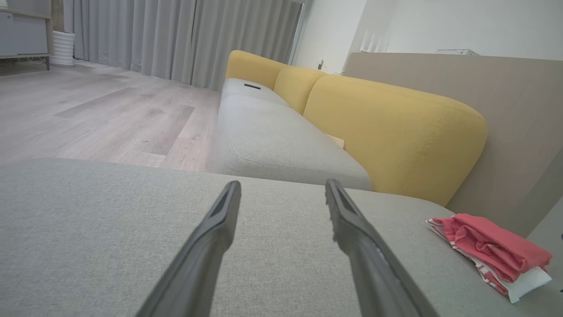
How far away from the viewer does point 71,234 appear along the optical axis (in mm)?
228

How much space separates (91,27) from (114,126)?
265.5 cm

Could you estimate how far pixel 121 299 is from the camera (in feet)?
0.610

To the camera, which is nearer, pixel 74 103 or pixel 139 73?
pixel 74 103

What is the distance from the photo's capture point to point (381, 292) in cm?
5.6

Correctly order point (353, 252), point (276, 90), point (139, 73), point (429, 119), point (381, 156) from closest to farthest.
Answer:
point (353, 252), point (429, 119), point (381, 156), point (276, 90), point (139, 73)

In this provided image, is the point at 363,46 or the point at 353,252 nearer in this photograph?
the point at 353,252

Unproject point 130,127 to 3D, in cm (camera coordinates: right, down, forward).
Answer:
(-98.6, -26.8, 138.7)

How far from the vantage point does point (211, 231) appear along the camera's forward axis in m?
0.076

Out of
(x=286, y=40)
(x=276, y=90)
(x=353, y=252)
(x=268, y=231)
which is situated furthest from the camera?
(x=286, y=40)

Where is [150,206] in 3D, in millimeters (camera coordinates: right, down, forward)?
(-183, 54, 298)

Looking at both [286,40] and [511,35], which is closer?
[511,35]

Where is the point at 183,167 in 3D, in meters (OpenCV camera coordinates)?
(-0.512, -0.001, 1.118)

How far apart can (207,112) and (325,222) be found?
2.130 m

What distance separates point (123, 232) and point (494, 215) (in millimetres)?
1041

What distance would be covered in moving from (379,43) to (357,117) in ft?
3.838

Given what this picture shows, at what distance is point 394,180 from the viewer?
30.90 inches

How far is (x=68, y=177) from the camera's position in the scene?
12.47 inches

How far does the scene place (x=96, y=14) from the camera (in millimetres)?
2704

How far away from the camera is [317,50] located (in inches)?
95.24

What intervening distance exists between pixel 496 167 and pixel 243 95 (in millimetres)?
1379

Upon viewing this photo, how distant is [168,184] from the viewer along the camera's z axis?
362mm

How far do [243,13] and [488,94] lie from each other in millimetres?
3331
